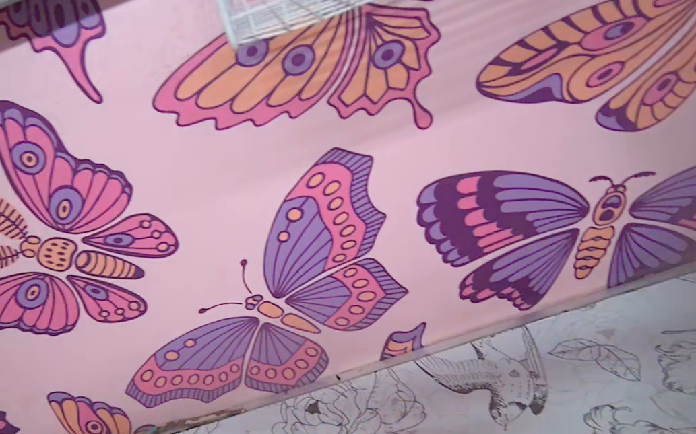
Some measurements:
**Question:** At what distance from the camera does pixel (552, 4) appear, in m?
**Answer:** 0.393 m

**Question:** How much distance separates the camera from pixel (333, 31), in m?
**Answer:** 0.361 m

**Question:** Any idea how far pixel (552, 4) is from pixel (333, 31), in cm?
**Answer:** 16.9 cm

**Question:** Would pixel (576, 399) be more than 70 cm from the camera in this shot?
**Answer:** no

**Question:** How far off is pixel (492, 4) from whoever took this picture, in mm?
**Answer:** 382 mm

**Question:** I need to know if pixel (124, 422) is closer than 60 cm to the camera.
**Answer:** yes

